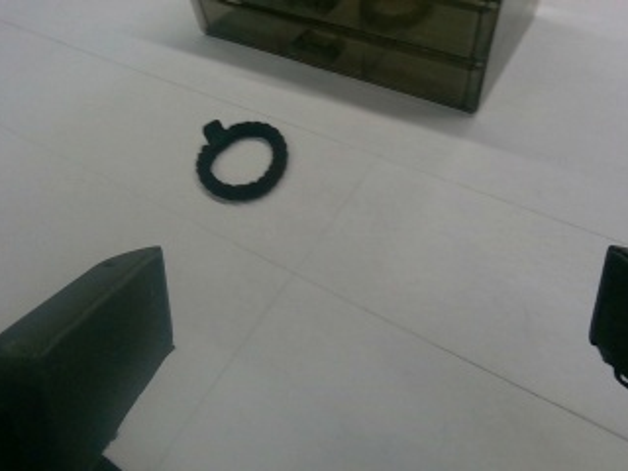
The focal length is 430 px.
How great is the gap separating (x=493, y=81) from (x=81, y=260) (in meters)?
0.27

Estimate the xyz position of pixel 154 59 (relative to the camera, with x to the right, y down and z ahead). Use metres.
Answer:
(-0.125, -0.139, 0.343)

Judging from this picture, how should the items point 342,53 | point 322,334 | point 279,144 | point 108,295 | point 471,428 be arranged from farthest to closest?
point 342,53 > point 279,144 > point 322,334 > point 471,428 > point 108,295

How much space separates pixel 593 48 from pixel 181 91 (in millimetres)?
299

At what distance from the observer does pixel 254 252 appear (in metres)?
0.23

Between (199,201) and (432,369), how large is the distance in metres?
0.16

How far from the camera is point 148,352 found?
83 mm

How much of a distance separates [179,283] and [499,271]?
0.16m

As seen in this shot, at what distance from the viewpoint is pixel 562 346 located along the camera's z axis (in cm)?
18.0

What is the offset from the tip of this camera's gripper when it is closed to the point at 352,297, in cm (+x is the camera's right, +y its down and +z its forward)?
(0.3, 2.2, 9.4)

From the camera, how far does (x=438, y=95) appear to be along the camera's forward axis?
0.884 feet

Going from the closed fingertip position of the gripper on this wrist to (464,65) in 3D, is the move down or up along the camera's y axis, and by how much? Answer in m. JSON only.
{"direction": "up", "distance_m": 0.108}

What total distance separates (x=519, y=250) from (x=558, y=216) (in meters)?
0.03

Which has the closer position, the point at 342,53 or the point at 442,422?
the point at 442,422

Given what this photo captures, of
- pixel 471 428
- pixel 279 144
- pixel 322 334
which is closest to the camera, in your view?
pixel 471 428

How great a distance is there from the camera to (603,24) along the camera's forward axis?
0.31 m

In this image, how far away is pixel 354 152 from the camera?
260mm

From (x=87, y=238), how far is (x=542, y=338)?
0.24 metres

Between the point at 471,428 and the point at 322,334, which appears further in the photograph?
the point at 322,334

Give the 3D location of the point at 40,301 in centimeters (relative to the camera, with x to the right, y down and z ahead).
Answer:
(-14.1, 3.4, 22.7)

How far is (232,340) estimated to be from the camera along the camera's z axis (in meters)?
0.20

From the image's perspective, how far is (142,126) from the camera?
0.977 feet

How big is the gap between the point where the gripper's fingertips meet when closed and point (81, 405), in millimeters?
71

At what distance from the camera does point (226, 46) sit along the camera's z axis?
1.122 feet

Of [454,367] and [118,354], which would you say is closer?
[118,354]

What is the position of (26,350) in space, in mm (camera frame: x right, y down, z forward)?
(-38, 15, 58)

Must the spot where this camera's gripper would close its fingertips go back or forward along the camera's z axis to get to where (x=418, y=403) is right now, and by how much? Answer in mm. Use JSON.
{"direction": "forward", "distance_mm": 63}
